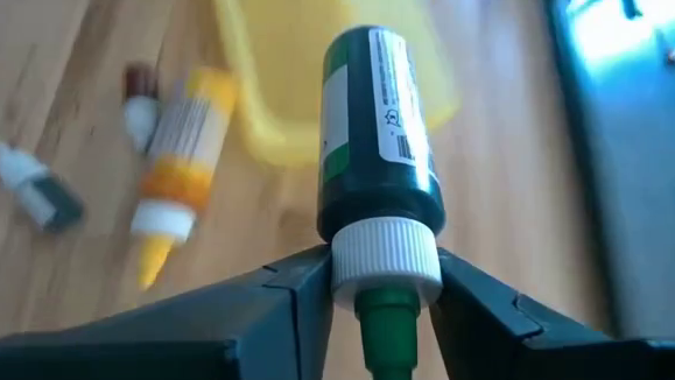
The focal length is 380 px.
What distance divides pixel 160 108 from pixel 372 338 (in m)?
0.210

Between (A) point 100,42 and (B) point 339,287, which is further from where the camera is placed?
(A) point 100,42

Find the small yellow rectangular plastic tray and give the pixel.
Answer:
(274, 126)

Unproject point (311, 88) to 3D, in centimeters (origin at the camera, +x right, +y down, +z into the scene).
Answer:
(-1.9, -7.6, 28.4)

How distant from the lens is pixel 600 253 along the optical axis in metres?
0.350

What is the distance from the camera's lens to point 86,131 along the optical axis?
218 millimetres

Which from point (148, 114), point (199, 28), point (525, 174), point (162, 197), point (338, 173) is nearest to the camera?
point (338, 173)

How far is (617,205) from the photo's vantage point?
395 millimetres

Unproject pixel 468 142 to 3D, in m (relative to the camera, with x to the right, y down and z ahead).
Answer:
(0.116, -0.042, 0.331)

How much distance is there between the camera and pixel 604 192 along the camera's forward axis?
383 mm

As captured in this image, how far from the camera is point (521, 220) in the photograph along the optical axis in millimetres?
327

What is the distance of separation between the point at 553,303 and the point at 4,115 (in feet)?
1.310

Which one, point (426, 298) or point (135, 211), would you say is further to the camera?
point (135, 211)

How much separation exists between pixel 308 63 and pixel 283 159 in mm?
95

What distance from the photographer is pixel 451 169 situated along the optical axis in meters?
0.314

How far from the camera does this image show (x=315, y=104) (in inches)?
11.06

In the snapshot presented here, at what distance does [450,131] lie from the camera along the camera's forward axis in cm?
32.7

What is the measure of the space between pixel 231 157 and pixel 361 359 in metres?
0.153
